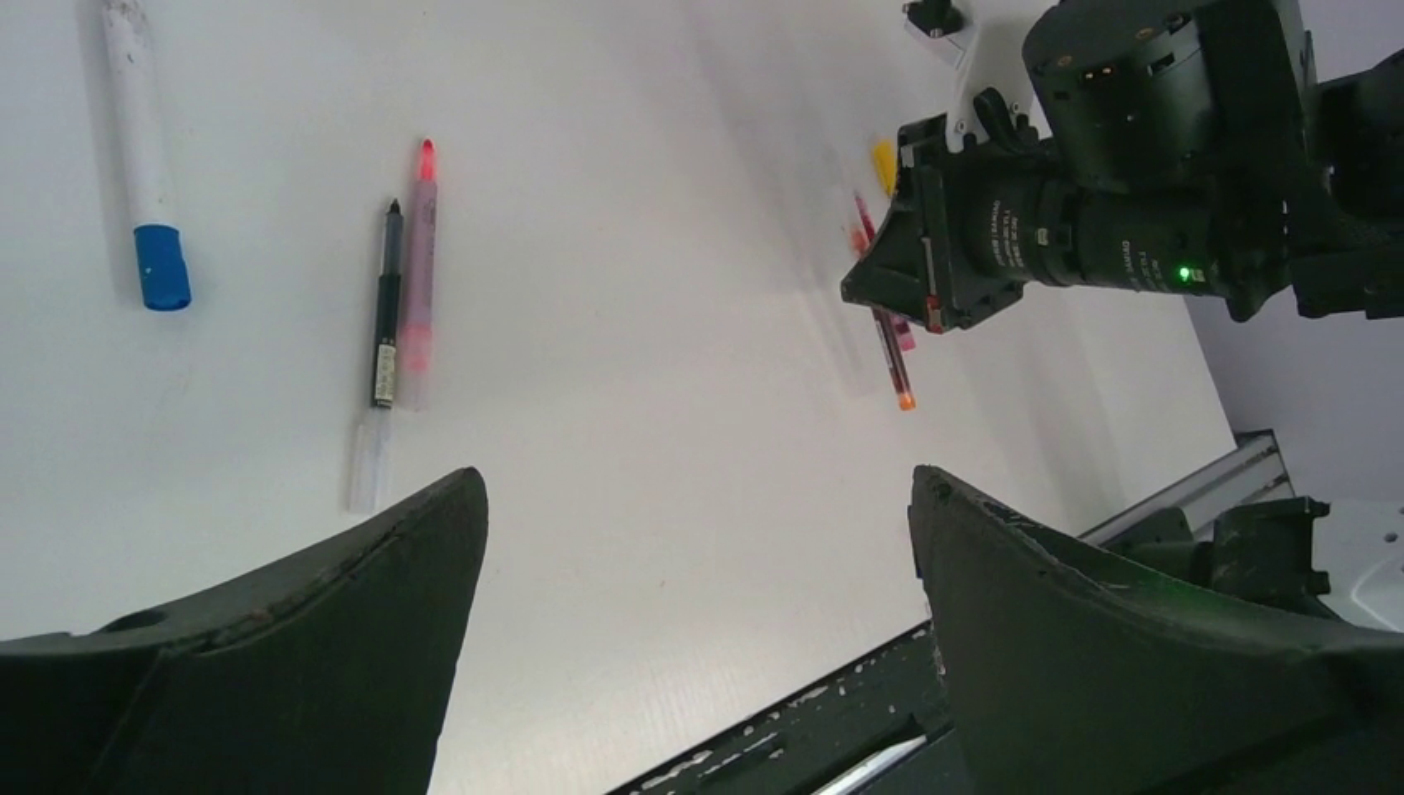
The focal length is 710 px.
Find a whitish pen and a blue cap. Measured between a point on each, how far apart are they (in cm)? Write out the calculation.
Whitish pen: at (133, 116), depth ≈ 29.3 cm
Blue cap: at (161, 264), depth ≈ 28.5 cm
Gap in the image plane ≈ 6.6 cm
Depth gap = 29.3 - 28.5 = 0.8 cm
Distance = sqrt(gap in the image plane^2 + depth gap^2) = sqrt(6.6^2 + 0.8^2) = 6.6 cm
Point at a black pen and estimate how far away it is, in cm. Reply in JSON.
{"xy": [384, 315], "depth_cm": 32.8}
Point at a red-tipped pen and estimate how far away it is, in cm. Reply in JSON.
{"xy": [419, 264], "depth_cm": 34.0}
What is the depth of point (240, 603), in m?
0.080
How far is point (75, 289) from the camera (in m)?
0.280
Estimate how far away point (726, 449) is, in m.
0.406
